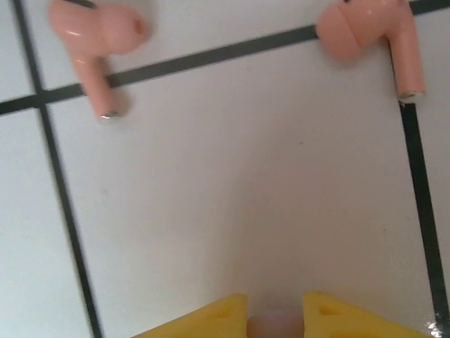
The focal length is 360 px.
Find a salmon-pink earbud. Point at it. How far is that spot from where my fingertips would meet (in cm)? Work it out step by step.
Where the fingertips would meet: pixel (275, 313), depth ≈ 9.3 cm
Salmon-pink earbud: pixel (93, 30), depth ≈ 8.7 cm
Forward = object depth − fingertip depth = 8.7 − 9.3 = -0.6 cm
Right of the fingertips ≈ -4.5 cm
Down from the fingertips ≈ -7.1 cm
Distance = √(forward² + right² + down²) = √((-0.6)² + (-4.5)² + (-7.1)²) = 8.4 cm
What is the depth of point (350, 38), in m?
0.082
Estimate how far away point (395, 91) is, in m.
0.091
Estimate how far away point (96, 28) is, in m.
0.087
